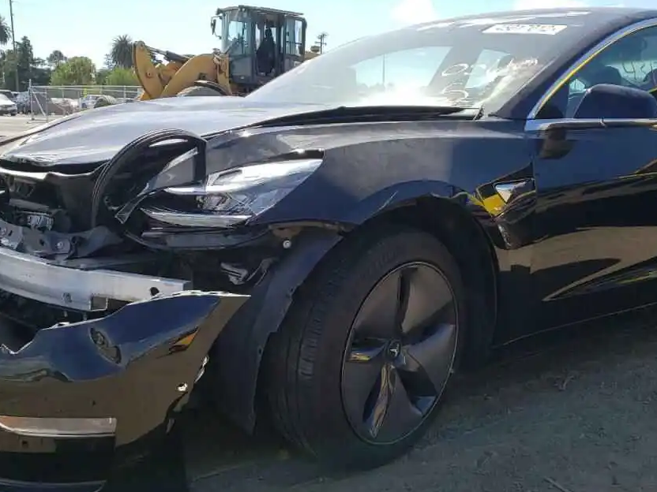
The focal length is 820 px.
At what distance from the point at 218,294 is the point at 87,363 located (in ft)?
1.27

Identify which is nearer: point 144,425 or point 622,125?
point 144,425

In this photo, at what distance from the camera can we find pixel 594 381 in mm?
3776

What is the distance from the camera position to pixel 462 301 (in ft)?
9.81

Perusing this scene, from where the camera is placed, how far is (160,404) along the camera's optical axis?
2289 millimetres

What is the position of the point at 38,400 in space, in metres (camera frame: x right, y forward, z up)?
(-0.78, 2.26, -0.42)

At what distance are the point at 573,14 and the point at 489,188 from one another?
1.32m

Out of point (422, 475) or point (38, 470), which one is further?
point (422, 475)

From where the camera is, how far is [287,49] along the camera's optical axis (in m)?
19.5

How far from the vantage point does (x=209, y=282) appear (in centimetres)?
246

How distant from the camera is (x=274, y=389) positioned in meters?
2.55

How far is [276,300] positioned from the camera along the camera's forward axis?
7.92 feet

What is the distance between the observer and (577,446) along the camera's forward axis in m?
3.08

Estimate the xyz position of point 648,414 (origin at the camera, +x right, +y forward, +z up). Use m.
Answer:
(1.37, 3.42, -0.72)

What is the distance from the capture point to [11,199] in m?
2.90

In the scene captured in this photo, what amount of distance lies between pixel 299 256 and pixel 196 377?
1.52ft

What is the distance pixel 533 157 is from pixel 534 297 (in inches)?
21.6

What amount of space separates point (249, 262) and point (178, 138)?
455mm

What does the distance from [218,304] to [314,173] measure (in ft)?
1.76

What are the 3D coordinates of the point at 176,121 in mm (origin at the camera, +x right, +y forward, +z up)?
(-549, 3046, 449)

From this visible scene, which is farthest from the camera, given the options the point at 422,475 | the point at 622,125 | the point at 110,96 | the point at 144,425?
the point at 110,96

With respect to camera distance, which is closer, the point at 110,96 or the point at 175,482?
the point at 175,482

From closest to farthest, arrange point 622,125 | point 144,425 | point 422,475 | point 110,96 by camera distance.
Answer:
1. point 144,425
2. point 422,475
3. point 622,125
4. point 110,96
